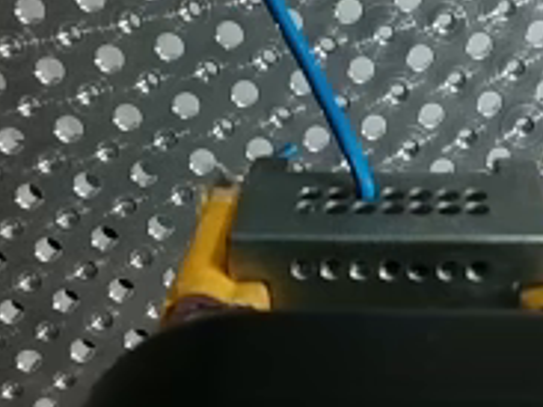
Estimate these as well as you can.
**Between the spot at pixel (342, 10) and the spot at pixel (307, 355), which is at greater depth?**
The spot at pixel (342, 10).

**Please tell me the depth of the spot at pixel (488, 7) as seen from the camera. In cm, please.**
31 cm.

**farther from camera: the spot at pixel (310, 363) or the spot at pixel (384, 25)?**
The spot at pixel (384, 25).

**Is the distance from the camera to the spot at pixel (54, 227) greater than the distance to the spot at pixel (399, 363)?**
Yes.

**How long would a straight line from the spot at pixel (310, 363) to the spot at pixel (488, 7) be in cm?**
25 cm.

